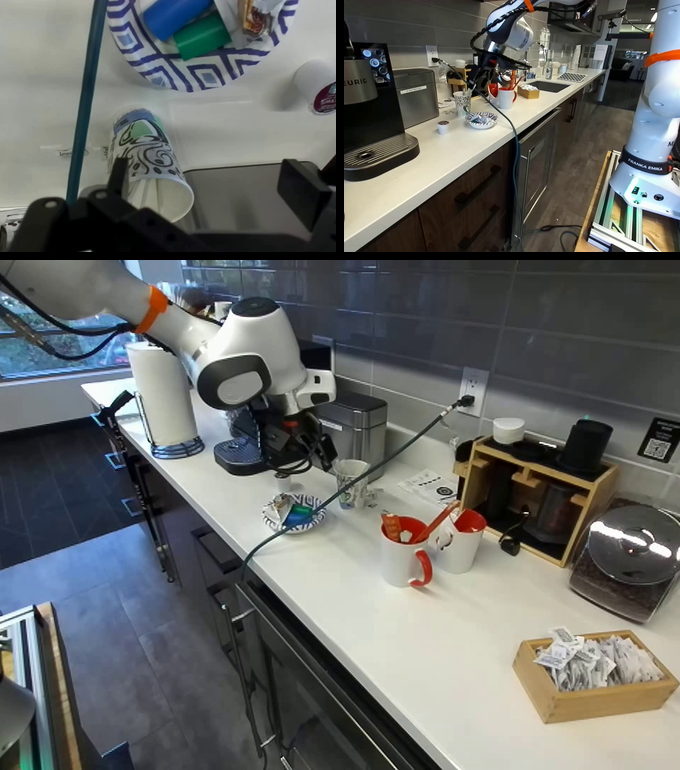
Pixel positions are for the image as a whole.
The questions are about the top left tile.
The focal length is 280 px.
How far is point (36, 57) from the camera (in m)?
0.262
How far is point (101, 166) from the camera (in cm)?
38.2
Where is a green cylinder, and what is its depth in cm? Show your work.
Pixel: (201, 36)
Edges: (193, 21), (208, 52)
Size in the image = √((208 - 193)² + (52 - 21)²) = 34 px
Real size ≈ 3.0 cm
Depth = focal length · real size / size in the image = 280 · 3.0 / 34 = 24.7 cm
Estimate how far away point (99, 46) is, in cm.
18.0
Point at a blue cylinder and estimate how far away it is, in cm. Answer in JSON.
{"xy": [171, 17], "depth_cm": 22.8}
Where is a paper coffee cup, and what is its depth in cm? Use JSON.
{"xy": [152, 153], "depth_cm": 25.0}
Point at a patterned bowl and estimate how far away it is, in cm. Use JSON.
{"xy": [209, 78], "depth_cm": 26.4}
